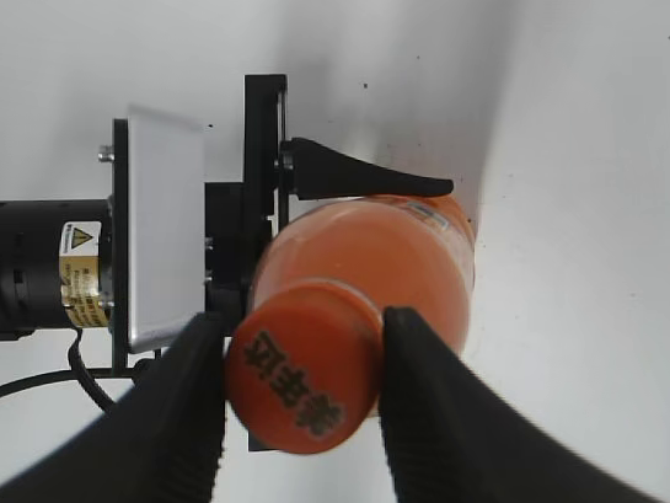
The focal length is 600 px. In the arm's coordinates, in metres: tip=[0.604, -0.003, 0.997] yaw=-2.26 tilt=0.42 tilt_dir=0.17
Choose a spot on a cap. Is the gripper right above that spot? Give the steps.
Cap: at (303, 381)
Where the gripper would land: (305, 357)
Error right in the image ≈ 0.004 m
Error up in the image ≈ 0.000 m
Image right, in the arm's axes = (cos(yaw), sin(yaw)) = (cos(-2.26), sin(-2.26)) = (-0.636, -0.772)
Image up, in the arm's axes = (-sin(yaw), cos(yaw)) = (0.772, -0.636)
Move = error right × image right + error up × image up = 0.004 × (-0.636, -0.772) + 0.000 × (0.772, -0.636) = (-0.003, -0.003) m
Goal = tip + move = (0.604, -0.003) + (-0.003, -0.003) = (0.601, -0.006) m
Distance to move = √((-0.003)² + (-0.003)²) = 0.004 m
Lined up (within 0.02 m)? 0.004 < 0.02, so yes
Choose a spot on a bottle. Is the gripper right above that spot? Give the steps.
Bottle: at (407, 246)
Where the gripper would land: (305, 357)
Error right in the image ≈ 0.014 m
Error up in the image ≈ 0.017 m
Image right, in the arm's axes = (cos(yaw), sin(yaw)) = (cos(-2.26), sin(-2.26)) = (-0.636, -0.772)
Image up, in the arm's axes = (-sin(yaw), cos(yaw)) = (0.772, -0.636)
Move = error right × image right + error up × image up = 0.014 × (-0.636, -0.772) + 0.017 × (0.772, -0.636) = (0.004, -0.022) m
Goal = tip + move = (0.604, -0.003) + (0.004, -0.022) = (0.608, -0.025) m
Distance to move = √(0.004² + (-0.022)²) = 0.022 m
Lined up (within 0.02 m)? 0.022 ≥ 0.02, so no
